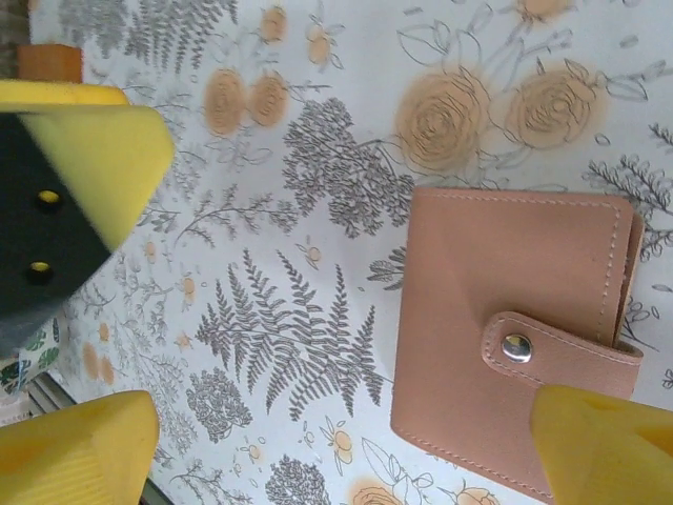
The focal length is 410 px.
**does the spot at (67, 307) sit closer to the lens than the holder at pixel (505, 317) does
(A) Yes
(B) No**
(B) No

**How far are the spot at (20, 401) and the holder at pixel (505, 317) from each other?
(A) 0.70 meters
(B) 1.19 meters**
(A) 0.70 meters

**what depth is the spot at (4, 116) at
(A) 0.08 meters
(B) 0.19 meters
(C) 0.30 meters
(D) 0.12 meters**
(A) 0.08 meters

**Quick one: the spot at (477, 98) or the spot at (67, 184), which is farther out from the camera?
(A) the spot at (67, 184)
(B) the spot at (477, 98)**
(B) the spot at (477, 98)

**what depth is the spot at (366, 349) at
(A) 0.20 meters
(B) 0.11 meters
(C) 0.38 meters**
(A) 0.20 meters

